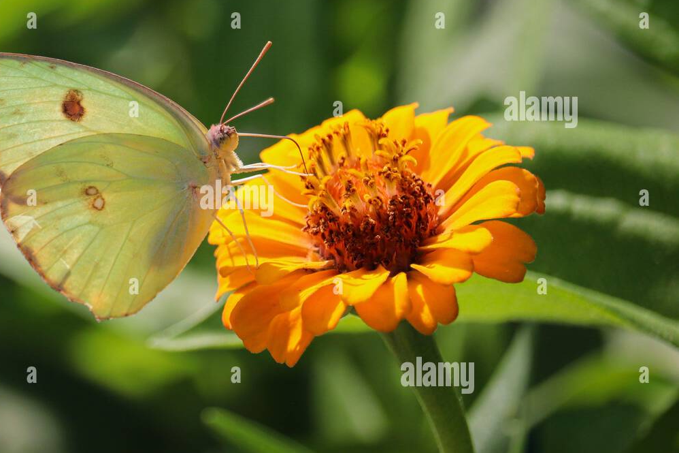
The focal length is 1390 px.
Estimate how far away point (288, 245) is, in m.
0.16
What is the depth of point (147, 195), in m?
0.18
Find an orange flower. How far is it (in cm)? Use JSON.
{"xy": [371, 226], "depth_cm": 15.7}
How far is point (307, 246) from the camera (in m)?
0.16
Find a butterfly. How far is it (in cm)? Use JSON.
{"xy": [96, 172], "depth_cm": 18.1}
